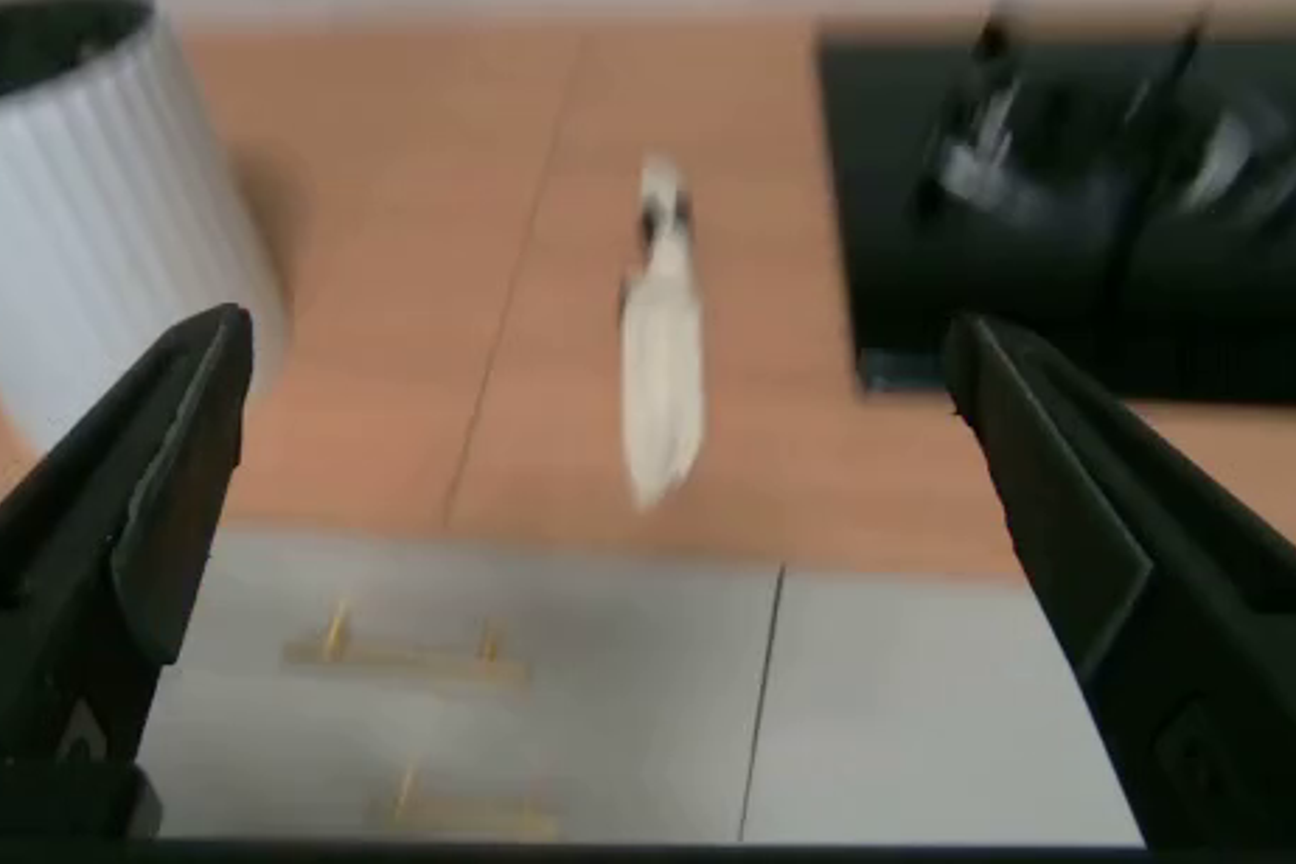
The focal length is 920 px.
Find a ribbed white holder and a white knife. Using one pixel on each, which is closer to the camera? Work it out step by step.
Ribbed white holder: at (49, 208), depth ≈ 38.7 cm
White knife: at (663, 338), depth ≈ 50.2 cm
Comparison: 38.7 < 50.2
Closer to the camera: ribbed white holder
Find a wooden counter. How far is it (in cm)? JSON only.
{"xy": [399, 164], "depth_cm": 67.5}
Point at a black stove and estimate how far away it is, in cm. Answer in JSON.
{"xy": [1162, 220], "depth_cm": 54.5}
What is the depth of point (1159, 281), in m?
0.51
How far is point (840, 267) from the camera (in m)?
0.55
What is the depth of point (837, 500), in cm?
43.4
